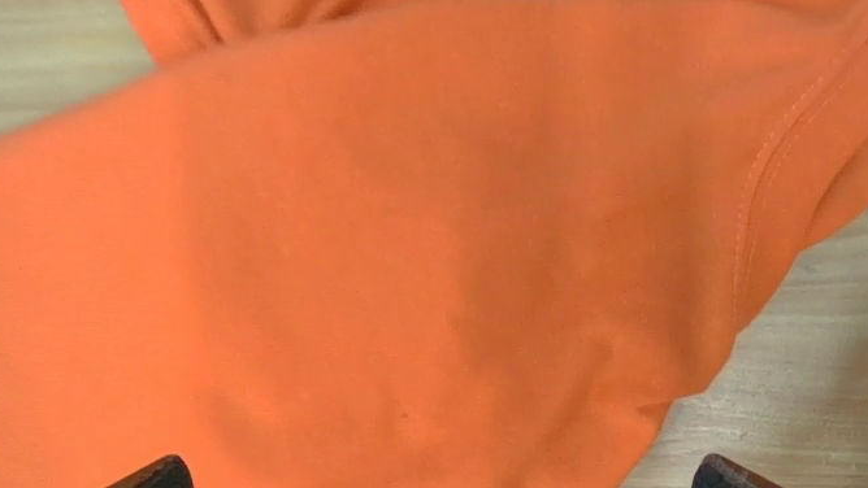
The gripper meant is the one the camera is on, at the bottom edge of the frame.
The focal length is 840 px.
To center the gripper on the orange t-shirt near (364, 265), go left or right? Should be left.
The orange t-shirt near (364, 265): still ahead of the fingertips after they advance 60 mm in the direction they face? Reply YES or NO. YES.
